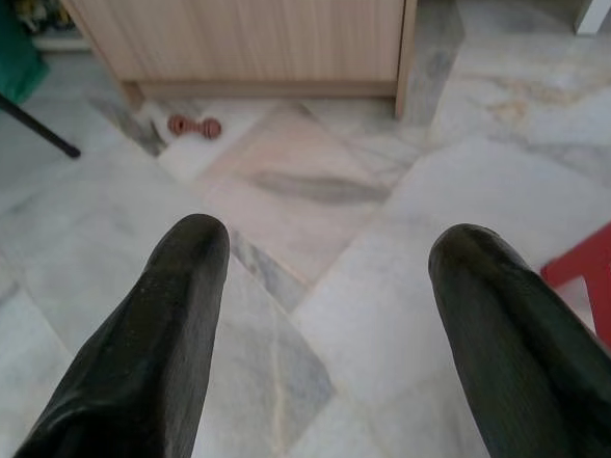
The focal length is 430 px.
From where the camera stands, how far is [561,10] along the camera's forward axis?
36.84 inches

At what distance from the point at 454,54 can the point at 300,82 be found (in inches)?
14.37

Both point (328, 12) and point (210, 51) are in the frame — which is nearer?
point (328, 12)

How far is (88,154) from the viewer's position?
0.864 metres

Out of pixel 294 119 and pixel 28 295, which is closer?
pixel 28 295

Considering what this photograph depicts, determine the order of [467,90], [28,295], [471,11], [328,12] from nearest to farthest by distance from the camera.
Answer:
1. [328,12]
2. [28,295]
3. [467,90]
4. [471,11]

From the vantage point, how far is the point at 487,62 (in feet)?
2.889

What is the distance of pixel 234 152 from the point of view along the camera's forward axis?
0.823 m

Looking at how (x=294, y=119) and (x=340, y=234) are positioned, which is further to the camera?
(x=294, y=119)

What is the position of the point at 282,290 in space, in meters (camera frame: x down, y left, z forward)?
(0.097, 0.038, 0.661)

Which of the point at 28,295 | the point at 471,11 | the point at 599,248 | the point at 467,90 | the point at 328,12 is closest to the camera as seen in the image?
the point at 599,248

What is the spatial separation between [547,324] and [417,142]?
0.772 meters

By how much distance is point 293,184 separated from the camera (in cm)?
77.0

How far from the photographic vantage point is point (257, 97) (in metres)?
0.884

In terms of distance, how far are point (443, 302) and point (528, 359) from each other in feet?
0.121

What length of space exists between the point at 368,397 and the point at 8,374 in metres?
0.555

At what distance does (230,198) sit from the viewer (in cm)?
76.7

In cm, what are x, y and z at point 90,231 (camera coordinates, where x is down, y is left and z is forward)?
(0.4, 40.1, 77.1)

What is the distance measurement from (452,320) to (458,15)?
106.4 centimetres

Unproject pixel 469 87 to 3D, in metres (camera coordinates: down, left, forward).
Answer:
(-0.289, -0.333, 0.852)

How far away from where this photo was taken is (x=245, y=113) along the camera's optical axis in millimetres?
872

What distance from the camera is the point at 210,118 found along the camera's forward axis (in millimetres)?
830

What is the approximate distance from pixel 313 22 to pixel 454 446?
64.7 centimetres
